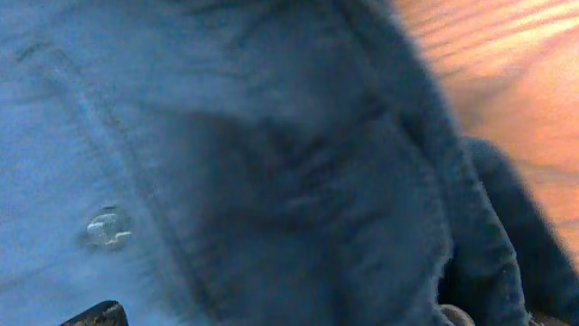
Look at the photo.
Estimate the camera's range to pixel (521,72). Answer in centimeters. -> Approximately 17cm
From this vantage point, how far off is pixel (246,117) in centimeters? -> Approximately 13cm
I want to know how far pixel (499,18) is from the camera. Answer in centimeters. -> Approximately 18cm
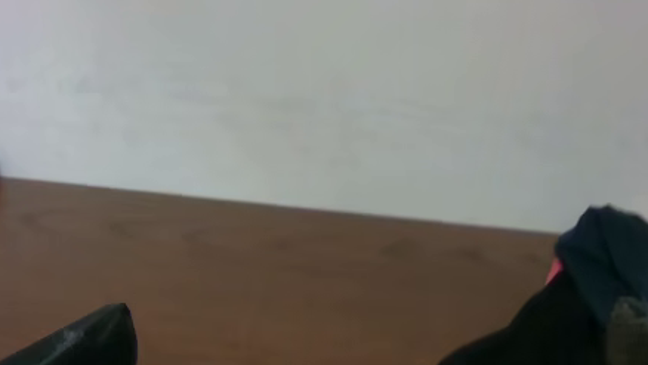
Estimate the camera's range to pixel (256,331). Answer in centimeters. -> Approximately 43cm
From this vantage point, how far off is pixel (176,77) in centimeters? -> Approximately 62cm
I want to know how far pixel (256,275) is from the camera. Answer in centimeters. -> Approximately 51cm
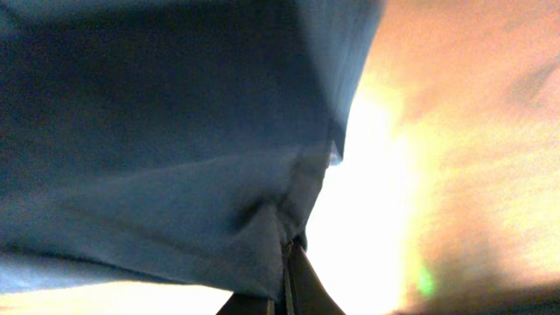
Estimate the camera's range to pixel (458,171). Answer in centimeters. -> Approximately 21cm
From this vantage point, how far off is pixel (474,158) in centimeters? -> Approximately 20cm
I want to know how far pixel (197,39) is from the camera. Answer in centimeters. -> Approximately 17cm
